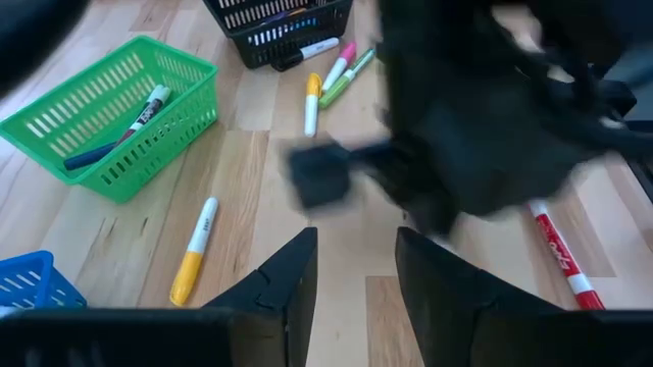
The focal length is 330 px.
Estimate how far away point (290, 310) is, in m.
0.062
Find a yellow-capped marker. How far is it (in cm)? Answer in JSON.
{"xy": [194, 253], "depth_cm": 24.5}
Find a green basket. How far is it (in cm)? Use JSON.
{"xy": [112, 116], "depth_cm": 33.4}
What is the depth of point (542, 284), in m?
0.230
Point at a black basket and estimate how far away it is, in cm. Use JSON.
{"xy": [275, 24], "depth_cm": 34.8}
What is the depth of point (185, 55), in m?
0.308
